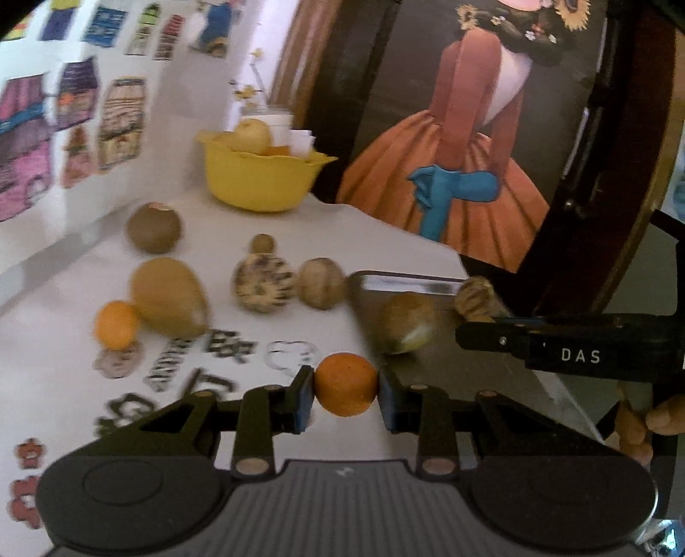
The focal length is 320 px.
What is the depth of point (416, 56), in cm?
60.2
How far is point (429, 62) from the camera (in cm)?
60.7
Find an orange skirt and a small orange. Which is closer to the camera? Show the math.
Orange skirt: pixel (495, 232), depth ~ 84.1 cm
Small orange: pixel (346, 381), depth ~ 13.7 cm
Comparison: 13.7 < 84.1
Answer: small orange
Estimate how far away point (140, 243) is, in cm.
27.6
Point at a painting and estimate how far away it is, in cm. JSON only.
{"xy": [120, 140], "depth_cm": 24.7}
